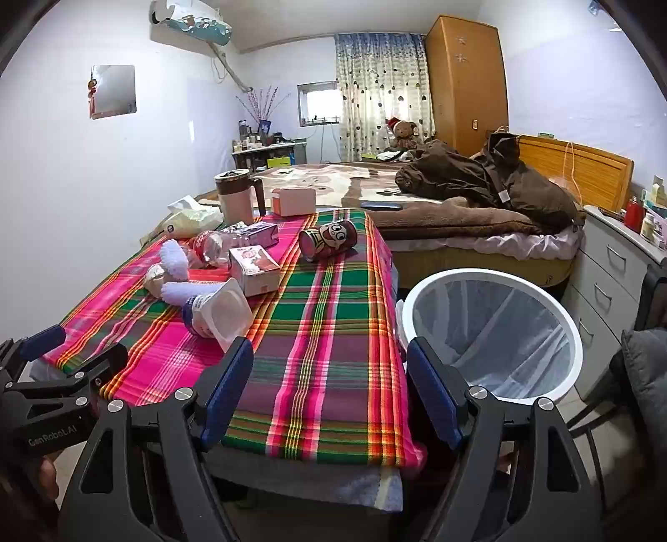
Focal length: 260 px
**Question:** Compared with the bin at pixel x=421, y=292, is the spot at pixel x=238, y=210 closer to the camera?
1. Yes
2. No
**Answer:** 2

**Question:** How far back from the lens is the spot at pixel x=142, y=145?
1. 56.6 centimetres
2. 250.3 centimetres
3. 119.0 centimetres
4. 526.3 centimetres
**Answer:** 3

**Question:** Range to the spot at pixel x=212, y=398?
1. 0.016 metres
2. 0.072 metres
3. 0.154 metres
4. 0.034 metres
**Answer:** 2

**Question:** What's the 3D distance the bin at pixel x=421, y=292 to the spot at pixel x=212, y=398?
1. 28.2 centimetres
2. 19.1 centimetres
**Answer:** 1

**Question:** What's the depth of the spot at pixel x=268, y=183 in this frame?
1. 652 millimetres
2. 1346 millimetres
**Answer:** 2

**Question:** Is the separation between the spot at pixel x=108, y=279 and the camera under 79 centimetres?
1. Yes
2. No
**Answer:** 1

